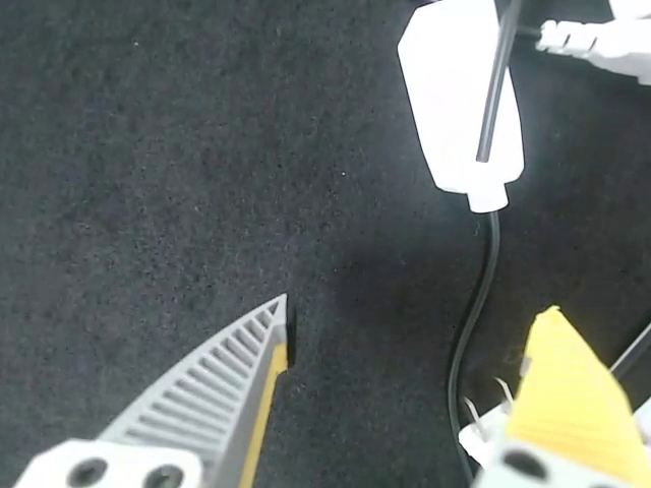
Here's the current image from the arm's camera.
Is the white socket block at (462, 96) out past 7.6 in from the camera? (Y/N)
N

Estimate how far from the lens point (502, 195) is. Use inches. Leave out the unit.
5.1

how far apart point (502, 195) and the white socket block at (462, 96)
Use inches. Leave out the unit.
1.2

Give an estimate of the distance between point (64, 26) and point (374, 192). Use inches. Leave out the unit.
4.4

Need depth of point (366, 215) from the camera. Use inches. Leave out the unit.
5.9

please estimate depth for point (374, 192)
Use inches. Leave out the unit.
5.8

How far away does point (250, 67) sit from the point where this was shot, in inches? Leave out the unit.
5.7

